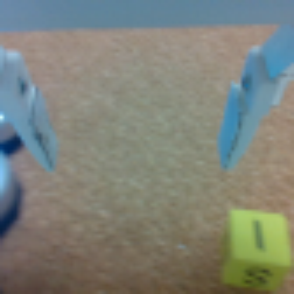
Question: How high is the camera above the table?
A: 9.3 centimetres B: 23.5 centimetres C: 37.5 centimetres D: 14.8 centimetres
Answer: B

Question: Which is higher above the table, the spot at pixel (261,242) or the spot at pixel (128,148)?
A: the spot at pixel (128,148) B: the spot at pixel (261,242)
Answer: B

